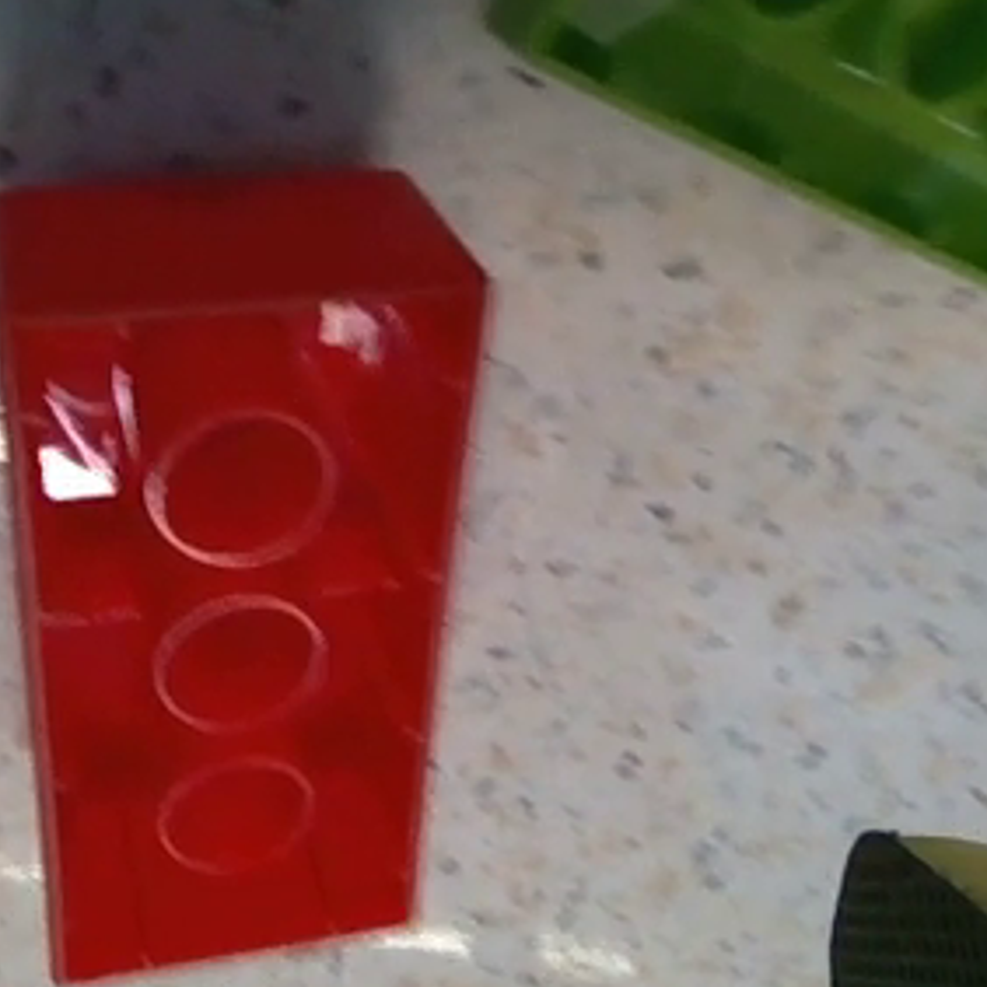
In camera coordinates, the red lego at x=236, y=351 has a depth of 8.6 cm.
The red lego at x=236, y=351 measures 3.0 cm across.
